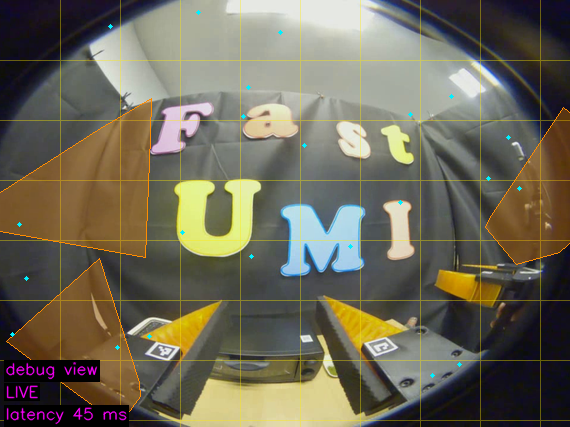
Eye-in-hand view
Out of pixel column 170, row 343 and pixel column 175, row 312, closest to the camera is pixel column 170, row 343.
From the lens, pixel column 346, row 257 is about 77 centimeters away.
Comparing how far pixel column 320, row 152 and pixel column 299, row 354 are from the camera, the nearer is pixel column 299, row 354.
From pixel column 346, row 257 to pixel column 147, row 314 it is 97 centimeters.
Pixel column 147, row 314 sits 59 centimeters from the camera.
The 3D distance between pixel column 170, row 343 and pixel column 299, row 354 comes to 45 centimeters.
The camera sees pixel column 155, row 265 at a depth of 63 centimeters.
